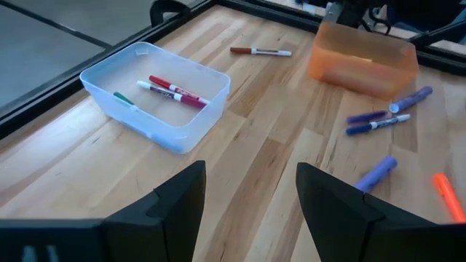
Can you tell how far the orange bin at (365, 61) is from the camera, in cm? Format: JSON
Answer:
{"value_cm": 42}
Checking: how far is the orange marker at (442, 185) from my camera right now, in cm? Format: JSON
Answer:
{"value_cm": 32}
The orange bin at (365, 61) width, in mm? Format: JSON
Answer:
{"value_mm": 180}
